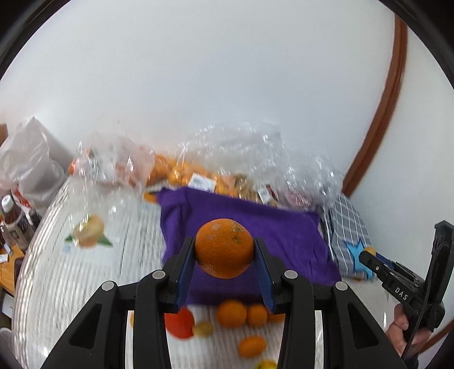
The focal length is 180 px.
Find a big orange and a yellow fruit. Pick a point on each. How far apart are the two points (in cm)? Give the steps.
Big orange: at (224, 245), depth ~ 10.1 cm
Yellow fruit: at (232, 313), depth ~ 18.5 cm
Gap across the image ~ 11.9 cm
Depth gap = 18.5 - 10.1 = 8.4 cm
Distance = sqrt(gap across the image**2 + depth gap**2) = sqrt(11.9**2 + 8.4**2) = 14.6 cm
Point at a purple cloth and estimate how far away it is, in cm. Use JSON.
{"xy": [290, 235], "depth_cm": 38.9}
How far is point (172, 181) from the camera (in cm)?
38.7
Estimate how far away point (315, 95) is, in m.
0.42
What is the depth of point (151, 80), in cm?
32.4
